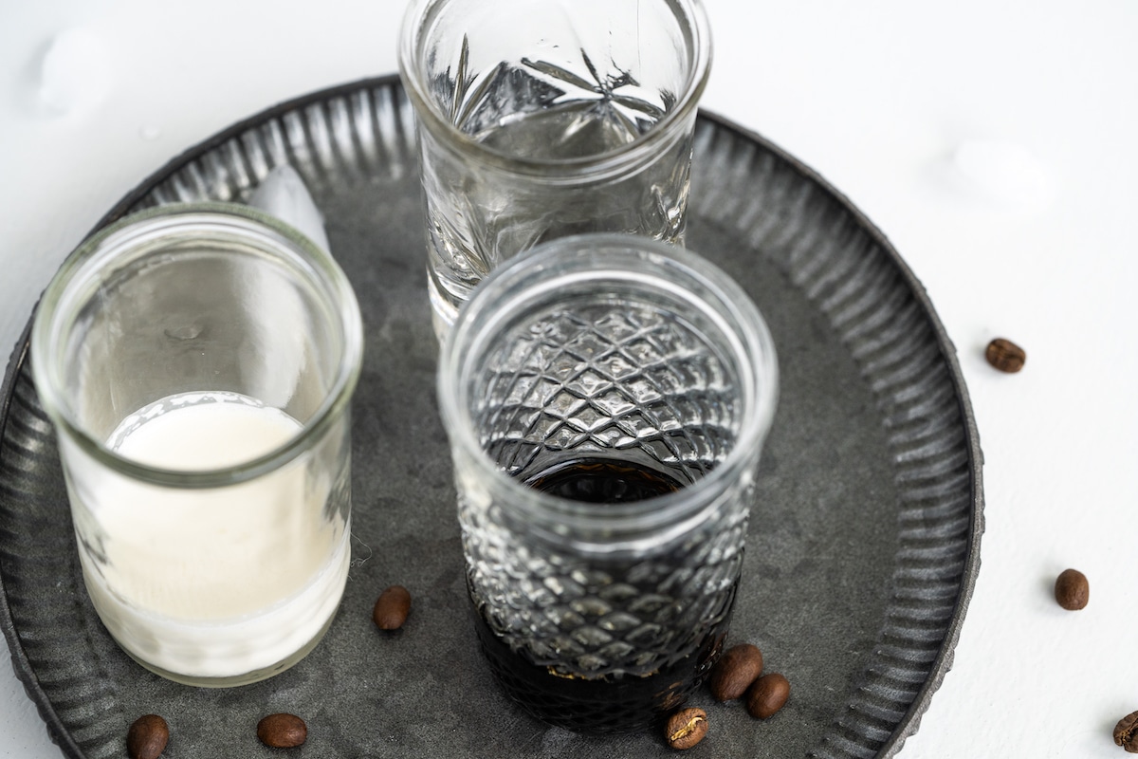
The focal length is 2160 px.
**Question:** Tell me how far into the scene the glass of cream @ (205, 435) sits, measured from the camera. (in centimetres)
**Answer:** ~51.4 cm

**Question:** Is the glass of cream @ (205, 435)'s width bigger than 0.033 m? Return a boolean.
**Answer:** true

